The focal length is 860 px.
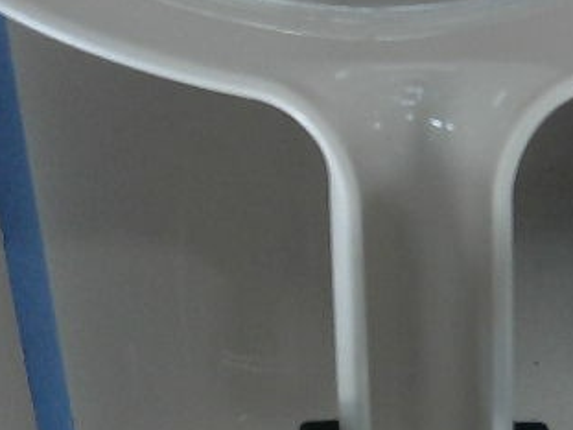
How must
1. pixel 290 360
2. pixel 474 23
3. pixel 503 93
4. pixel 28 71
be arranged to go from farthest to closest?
pixel 290 360 > pixel 28 71 > pixel 474 23 > pixel 503 93

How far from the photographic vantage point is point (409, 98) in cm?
14.5

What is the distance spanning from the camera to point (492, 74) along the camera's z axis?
141mm

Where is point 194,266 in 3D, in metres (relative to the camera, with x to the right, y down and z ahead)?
(-0.024, 0.014, 0.233)

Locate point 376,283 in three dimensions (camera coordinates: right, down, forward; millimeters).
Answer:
(15, 12, 147)

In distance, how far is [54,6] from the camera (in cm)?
14.5

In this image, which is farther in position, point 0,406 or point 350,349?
point 0,406

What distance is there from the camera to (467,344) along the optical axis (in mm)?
146

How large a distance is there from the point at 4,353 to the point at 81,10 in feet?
0.40

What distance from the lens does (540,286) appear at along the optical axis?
0.24m

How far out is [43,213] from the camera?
229 mm

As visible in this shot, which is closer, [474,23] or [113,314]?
[474,23]

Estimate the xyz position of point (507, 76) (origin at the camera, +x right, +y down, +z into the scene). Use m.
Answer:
(0.036, -0.023, 0.140)

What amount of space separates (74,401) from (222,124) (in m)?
0.09

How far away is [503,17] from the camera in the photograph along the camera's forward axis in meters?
0.18

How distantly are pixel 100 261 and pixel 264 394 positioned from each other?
58 millimetres

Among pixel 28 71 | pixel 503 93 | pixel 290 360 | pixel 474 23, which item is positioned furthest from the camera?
pixel 290 360

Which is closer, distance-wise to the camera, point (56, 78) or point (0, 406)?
point (56, 78)

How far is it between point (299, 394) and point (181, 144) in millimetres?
77

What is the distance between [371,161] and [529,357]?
0.401 ft

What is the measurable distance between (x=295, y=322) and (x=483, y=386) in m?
0.10

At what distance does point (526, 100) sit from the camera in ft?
0.46

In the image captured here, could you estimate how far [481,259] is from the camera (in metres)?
0.14
